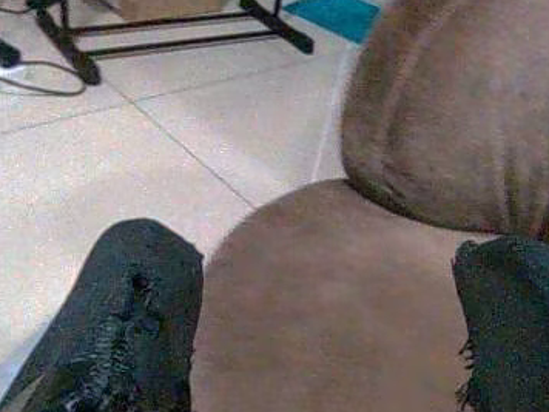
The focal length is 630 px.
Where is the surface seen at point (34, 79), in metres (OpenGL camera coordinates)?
(-0.554, 0.292, -1.449)

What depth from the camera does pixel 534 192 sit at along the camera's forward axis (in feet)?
2.060

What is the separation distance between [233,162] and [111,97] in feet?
1.152

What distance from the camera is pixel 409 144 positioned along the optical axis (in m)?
0.604

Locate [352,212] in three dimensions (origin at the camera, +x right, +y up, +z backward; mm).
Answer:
(79, -7, -629)

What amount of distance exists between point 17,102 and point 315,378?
1.147 m

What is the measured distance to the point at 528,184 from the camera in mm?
623

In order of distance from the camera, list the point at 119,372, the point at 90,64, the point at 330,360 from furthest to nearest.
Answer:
1. the point at 90,64
2. the point at 330,360
3. the point at 119,372

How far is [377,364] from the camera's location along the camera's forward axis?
45.5cm

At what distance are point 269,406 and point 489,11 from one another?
0.398 m

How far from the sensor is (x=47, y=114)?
134.8 centimetres

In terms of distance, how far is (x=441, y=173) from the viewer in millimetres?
613

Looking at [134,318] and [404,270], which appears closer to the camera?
[134,318]

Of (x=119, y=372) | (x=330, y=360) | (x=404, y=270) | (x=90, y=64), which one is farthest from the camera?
(x=90, y=64)

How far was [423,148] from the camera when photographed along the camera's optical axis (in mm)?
603

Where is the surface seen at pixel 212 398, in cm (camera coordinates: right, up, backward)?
(-4.4, -13.7, -44.6)

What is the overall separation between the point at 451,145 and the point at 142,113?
0.951m

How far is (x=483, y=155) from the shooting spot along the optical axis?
1.989 feet

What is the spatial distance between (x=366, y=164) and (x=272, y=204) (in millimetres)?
105

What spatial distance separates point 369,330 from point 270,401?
98 millimetres

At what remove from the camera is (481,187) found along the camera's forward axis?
62.4 centimetres

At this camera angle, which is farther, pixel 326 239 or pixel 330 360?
pixel 326 239
